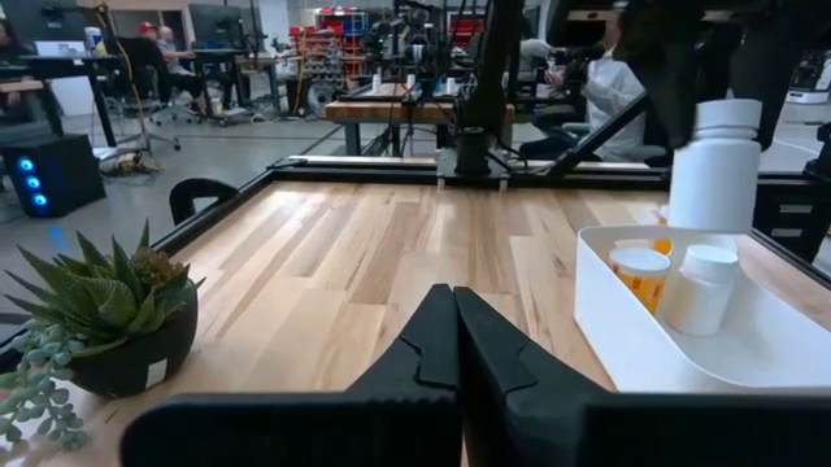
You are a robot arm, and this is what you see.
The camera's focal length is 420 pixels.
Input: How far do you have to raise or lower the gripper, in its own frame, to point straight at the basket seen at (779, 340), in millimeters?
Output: down by 121
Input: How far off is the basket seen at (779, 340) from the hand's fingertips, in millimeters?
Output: 328
